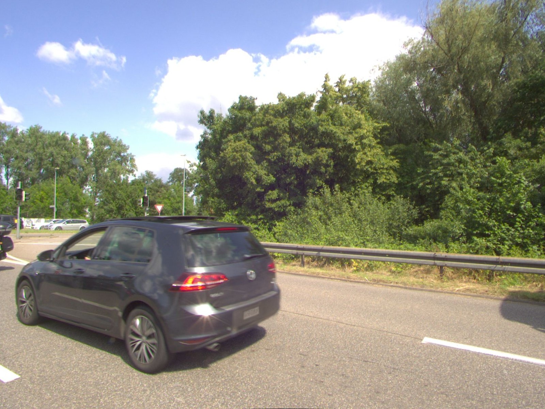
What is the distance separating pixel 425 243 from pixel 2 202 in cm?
9053

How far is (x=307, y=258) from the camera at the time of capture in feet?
36.0

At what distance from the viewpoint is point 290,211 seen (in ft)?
72.1

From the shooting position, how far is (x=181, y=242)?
129 inches

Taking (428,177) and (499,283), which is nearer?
(499,283)

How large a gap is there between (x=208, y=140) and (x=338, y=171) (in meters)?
13.1

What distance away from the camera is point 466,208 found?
1074 centimetres

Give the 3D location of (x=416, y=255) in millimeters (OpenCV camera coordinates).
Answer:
(3585, 1203, 8169)

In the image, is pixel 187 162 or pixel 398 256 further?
pixel 187 162

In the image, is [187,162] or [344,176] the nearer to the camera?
[344,176]

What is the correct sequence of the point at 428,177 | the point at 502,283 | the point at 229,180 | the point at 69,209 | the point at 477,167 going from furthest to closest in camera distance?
the point at 69,209 → the point at 229,180 → the point at 428,177 → the point at 477,167 → the point at 502,283

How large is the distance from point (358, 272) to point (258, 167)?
44.1ft

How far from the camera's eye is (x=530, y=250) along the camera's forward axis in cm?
920

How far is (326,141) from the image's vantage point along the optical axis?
21095 mm

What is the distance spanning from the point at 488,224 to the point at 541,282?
3176mm

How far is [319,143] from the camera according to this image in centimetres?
2434

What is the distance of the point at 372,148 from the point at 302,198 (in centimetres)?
634

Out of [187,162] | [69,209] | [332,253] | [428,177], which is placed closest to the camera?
[332,253]

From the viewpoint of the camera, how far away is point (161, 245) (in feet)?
11.2

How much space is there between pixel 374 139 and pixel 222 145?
1270 centimetres

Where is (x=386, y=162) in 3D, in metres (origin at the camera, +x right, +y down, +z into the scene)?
(8.02, -2.84, 23.38)

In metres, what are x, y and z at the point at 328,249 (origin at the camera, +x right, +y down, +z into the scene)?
(1.64, 1.25, 9.65)

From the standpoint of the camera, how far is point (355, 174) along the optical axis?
23996 millimetres
